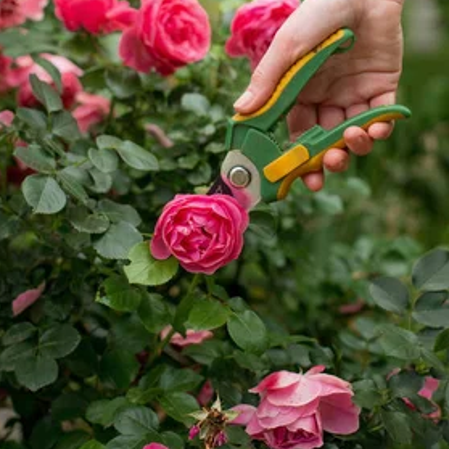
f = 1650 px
<question>Would you say the spot at pixel (295,250) or the spot at pixel (73,292) is farther from the camera?
[A] the spot at pixel (295,250) [B] the spot at pixel (73,292)</question>
<answer>[A] the spot at pixel (295,250)</answer>
<question>What's the z-distance of the pale pink rose located at (300,411) from the camera?
[A] 0.67m [B] 1.18m</question>
<answer>[B] 1.18m</answer>
<question>How far away does the pruning shears sit from the point where this was shot?
[A] 1.23m [B] 2.05m</question>
<answer>[A] 1.23m</answer>
<question>What's the distance to the spot at pixel (39,374) from the camera position?
[A] 0.83m [B] 1.23m</question>
<answer>[B] 1.23m</answer>
